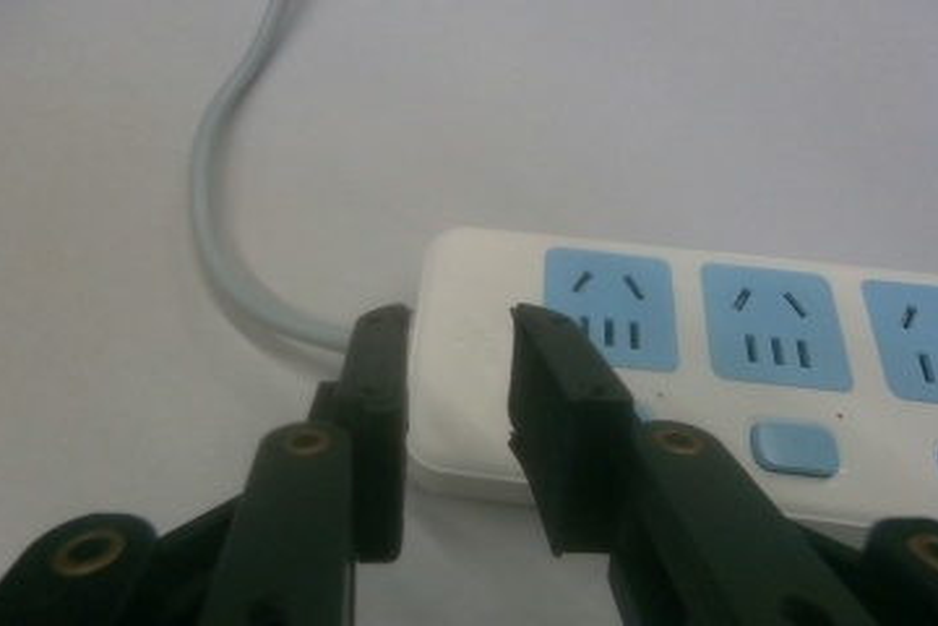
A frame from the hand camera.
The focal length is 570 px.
Which is narrower when measured in real life, the blue switch @ (x=793, y=447) or the socket @ (x=775, y=329)?
=> The blue switch
camera frame: the location of the blue switch @ (x=793, y=447) relative to the power strip @ (x=795, y=356), as left/right, up/down, forward/back distances? Answer in m. Round it.
=> Left 0.01m, down 0.02m, back 0.01m
left or right: which way should the socket @ (x=775, y=329) move to be centred horizontally in the shot?
=> Left
To bring the blue switch @ (x=793, y=447) over to the socket @ (x=775, y=329), does the robot need to move it down or up in the image?
=> Up
